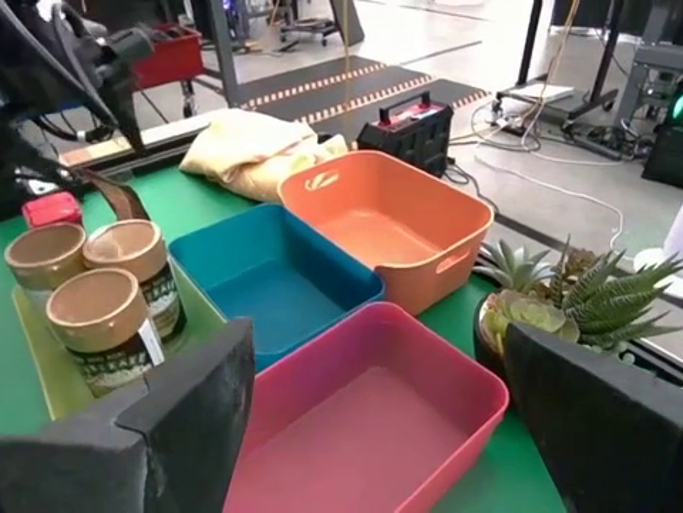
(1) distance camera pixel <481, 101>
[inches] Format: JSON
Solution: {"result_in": 137.6}
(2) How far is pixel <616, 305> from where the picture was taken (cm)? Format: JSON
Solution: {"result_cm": 31.0}
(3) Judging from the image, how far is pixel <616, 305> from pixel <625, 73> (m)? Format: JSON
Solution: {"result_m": 3.558}
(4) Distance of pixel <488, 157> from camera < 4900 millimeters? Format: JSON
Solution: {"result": true}
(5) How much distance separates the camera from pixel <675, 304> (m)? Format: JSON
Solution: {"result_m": 1.740}
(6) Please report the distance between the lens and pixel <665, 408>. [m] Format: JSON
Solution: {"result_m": 0.065}
